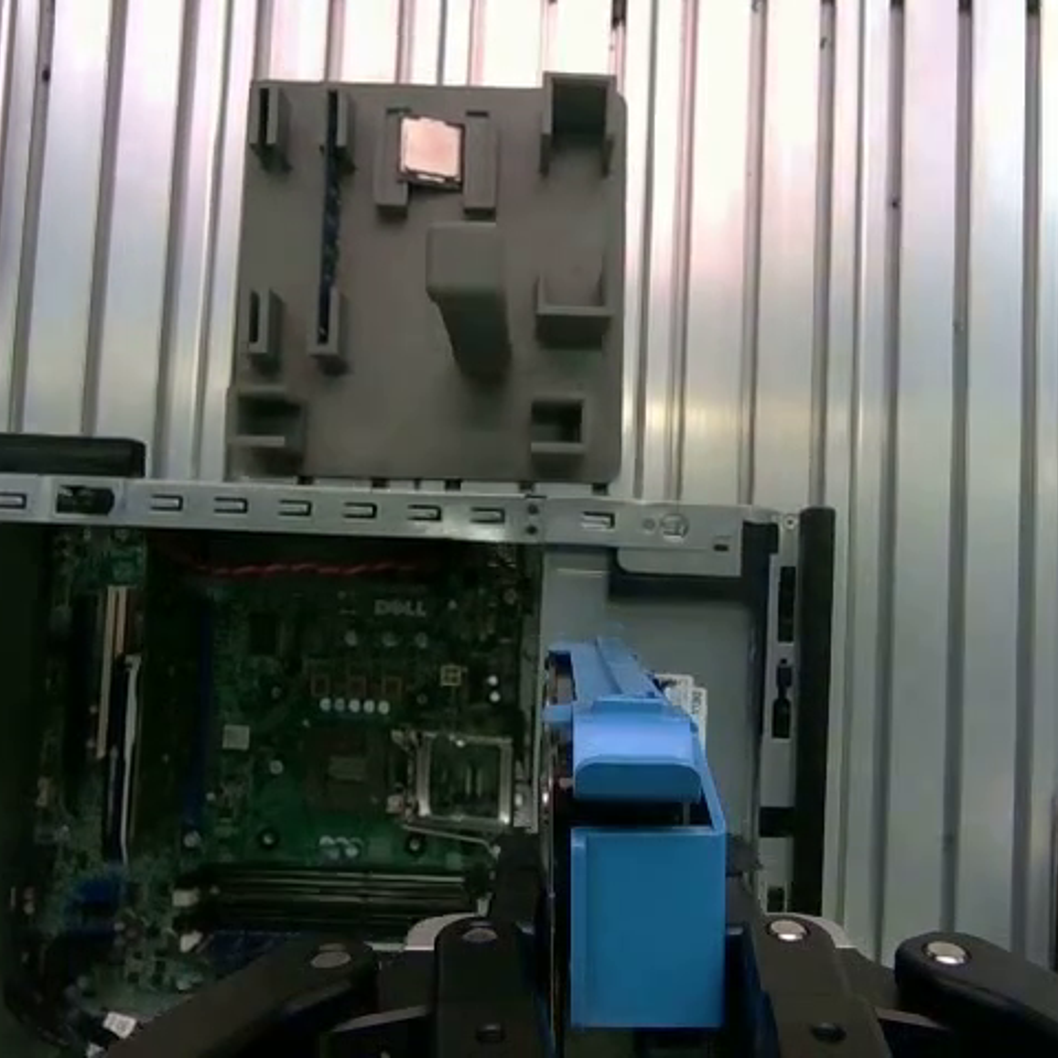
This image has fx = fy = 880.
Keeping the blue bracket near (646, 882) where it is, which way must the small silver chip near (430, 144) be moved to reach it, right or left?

right

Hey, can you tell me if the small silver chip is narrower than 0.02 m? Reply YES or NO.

NO

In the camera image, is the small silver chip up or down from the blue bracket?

up

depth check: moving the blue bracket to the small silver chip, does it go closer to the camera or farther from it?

farther

